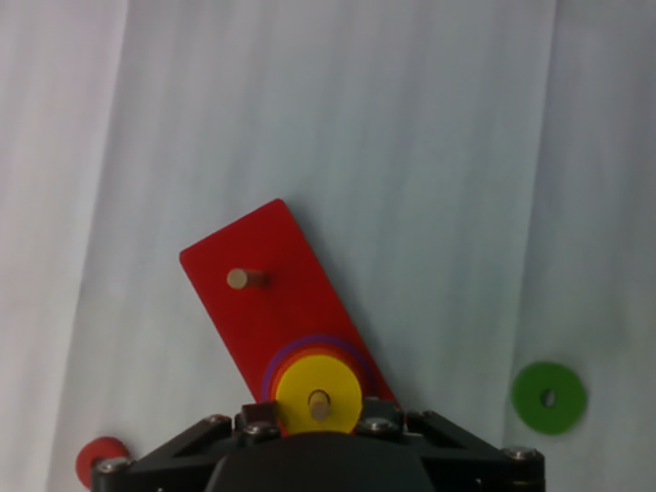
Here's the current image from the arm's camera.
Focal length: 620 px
Q1. If the small red disc near [111, 446] stays put, which way does the green disc near [548, 395] go to reach it, right or left?
a) left b) right
A1. a

Q2. From this view, does the green disc near [548, 395] appear wider than 60 mm?
a) No b) Yes
A2. a

